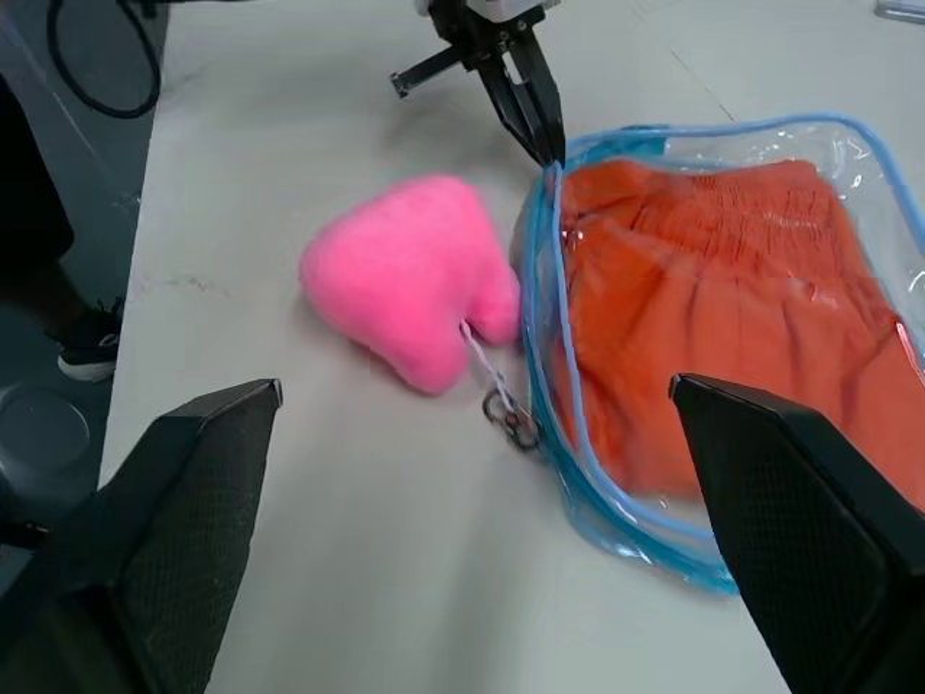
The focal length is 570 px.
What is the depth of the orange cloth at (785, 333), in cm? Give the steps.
Physical size ≈ 15.6 cm
Opposite edges: (573, 333), (905, 333)
Apparent size = 905 - 573 = 332 px
Depth = focal length * physical size / apparent size = 570 * 15.6 / 332 = 26.8 cm
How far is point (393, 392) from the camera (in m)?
0.252
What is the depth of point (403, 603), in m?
0.202
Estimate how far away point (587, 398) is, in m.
0.248
